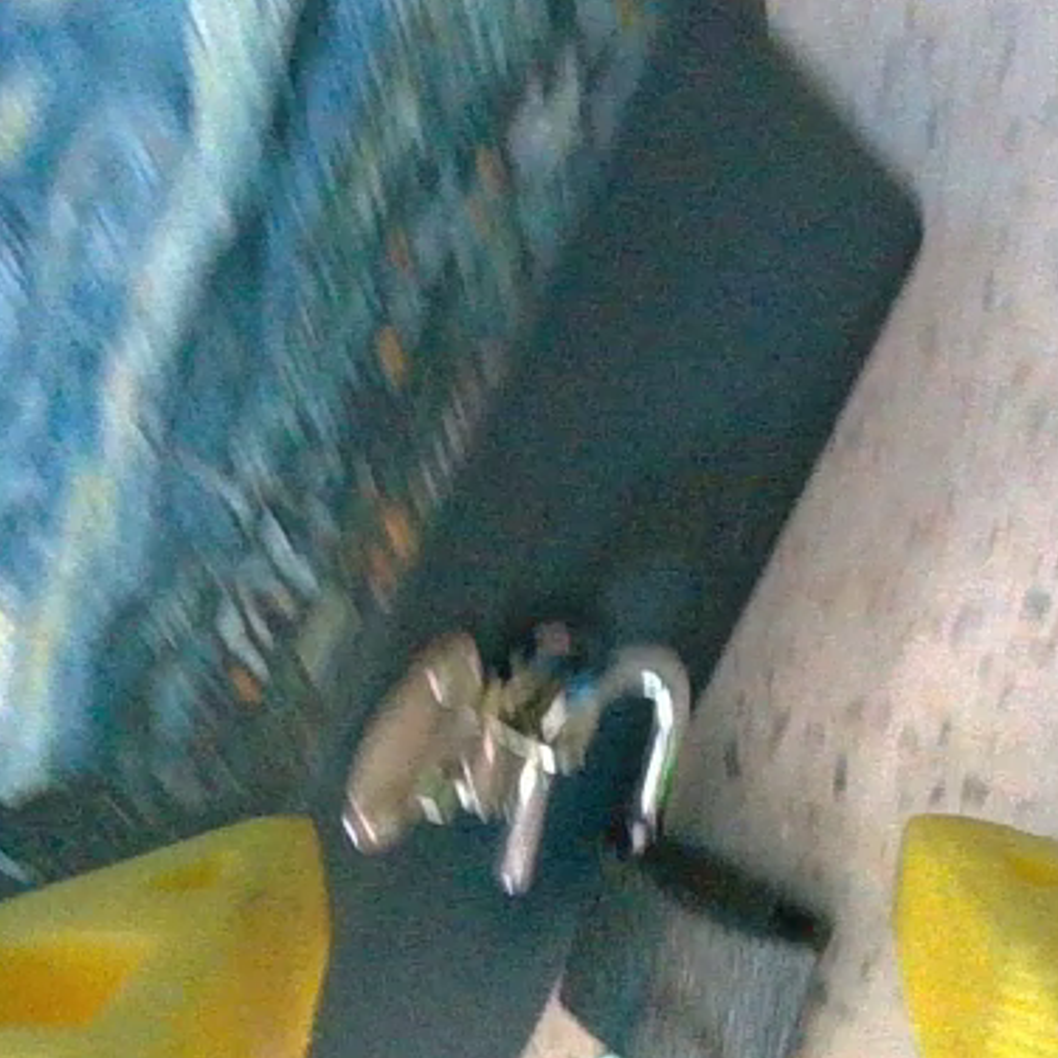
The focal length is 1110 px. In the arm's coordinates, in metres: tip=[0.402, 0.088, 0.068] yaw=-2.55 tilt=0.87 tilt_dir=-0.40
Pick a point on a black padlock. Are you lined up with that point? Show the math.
Black padlock: pixel (696, 966)
Where the gripper would land if lowered vertically: (878, 816)
Error right in the image ≈ -0.021 m
Error up in the image ≈ -0.019 m
Image right, in the arm's axes = (cos(yaw), sin(yaw)) = (cos(-2.55), sin(-2.55)) = (-0.830, -0.558)
Image up, in the arm's axes = (-sin(yaw), cos(yaw)) = (0.558, -0.830)
Move = error right * image right + error up * image up = -0.021 * (-0.830, -0.558) + (-0.019) * (0.558, -0.830) = (0.007, 0.027) m
Target = tip + move = (0.402, 0.088) + (0.007, 0.027) = (0.409, 0.115) m
Length of the move = sqrt(0.007^2 + 0.027^2) = 0.028 m
Lined up (within 0.02 m)? 0.028 >= 0.02, so no
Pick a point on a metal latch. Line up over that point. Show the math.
Metal latch: pixel (443, 738)
Where the gripper would land if lowered vertically: (878, 816)
Error right in the image ≈ -0.023 m
Error up in the image ≈ 0.011 m
Image right, in the arm's axes = (cos(yaw), sin(yaw)) = (cos(-2.55), sin(-2.55)) = (-0.830, -0.558)
Image up, in the arm's axes = (-sin(yaw), cos(yaw)) = (0.558, -0.830)
Move = error right * image right + error up * image up = -0.023 * (-0.830, -0.558) + 0.011 * (0.558, -0.830) = (0.025, 0.004) m
Target = tip + move = (0.402, 0.088) + (0.025, 0.004) = (0.427, 0.092) m
Length of the move = sqrt(0.025^2 + 0.004^2) = 0.025 m
Already lined up (within 0.02 m)? 0.025 >= 0.02, so no
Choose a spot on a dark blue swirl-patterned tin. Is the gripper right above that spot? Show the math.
Dark blue swirl-patterned tin: pixel (167, 367)
Where the gripper would land if lowered vertically: (878, 816)
Error right in the image ≈ -0.052 m
Error up in the image ≈ 0.052 m
Image right, in the arm's axes = (cos(yaw), sin(yaw)) = (cos(-2.55), sin(-2.55)) = (-0.830, -0.558)
Image up, in the arm's axes = (-sin(yaw), cos(yaw)) = (0.558, -0.830)
Move = error right * image right + error up * image up = -0.052 * (-0.830, -0.558) + 0.052 * (0.558, -0.830) = (0.072, -0.014) m
Target = tip + move = (0.402, 0.088) + (0.072, -0.014) = (0.474, 0.074) m
Length of the move = sqrt(0.072^2 + (-0.014)^2) = 0.073 m
Lined up (within 0.02 m)? 0.073 >= 0.02, so no
